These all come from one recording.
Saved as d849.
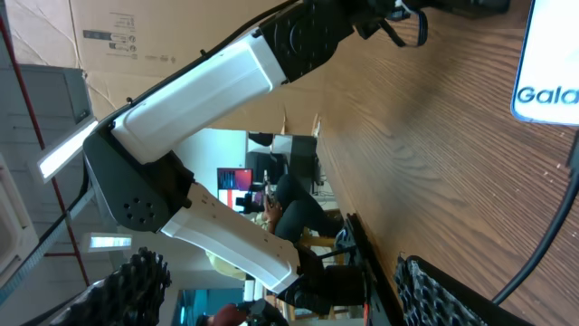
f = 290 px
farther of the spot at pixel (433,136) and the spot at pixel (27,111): spot at pixel (27,111)
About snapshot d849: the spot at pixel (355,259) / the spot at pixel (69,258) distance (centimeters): 433
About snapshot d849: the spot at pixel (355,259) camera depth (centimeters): 51
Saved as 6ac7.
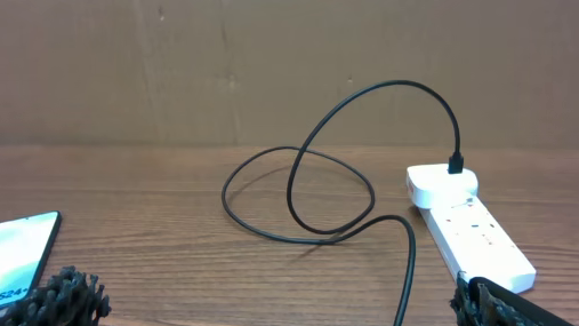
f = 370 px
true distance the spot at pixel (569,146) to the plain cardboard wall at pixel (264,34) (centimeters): 50
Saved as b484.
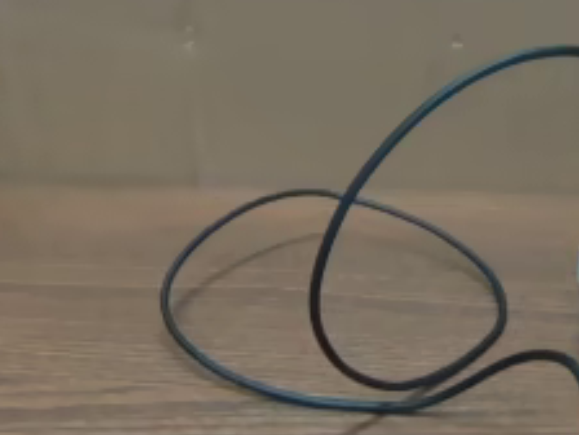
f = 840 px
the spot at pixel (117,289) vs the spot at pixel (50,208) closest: spot at pixel (117,289)
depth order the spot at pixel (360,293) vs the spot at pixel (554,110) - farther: spot at pixel (554,110)
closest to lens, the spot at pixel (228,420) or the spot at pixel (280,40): spot at pixel (228,420)
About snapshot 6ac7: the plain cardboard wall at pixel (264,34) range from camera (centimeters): 57
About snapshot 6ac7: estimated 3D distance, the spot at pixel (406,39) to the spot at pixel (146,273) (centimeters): 46
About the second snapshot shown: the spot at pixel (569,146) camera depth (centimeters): 58
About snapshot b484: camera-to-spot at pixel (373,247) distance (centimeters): 55
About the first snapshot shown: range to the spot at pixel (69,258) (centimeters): 363
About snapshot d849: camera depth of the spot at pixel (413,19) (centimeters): 40
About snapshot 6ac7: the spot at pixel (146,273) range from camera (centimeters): 37
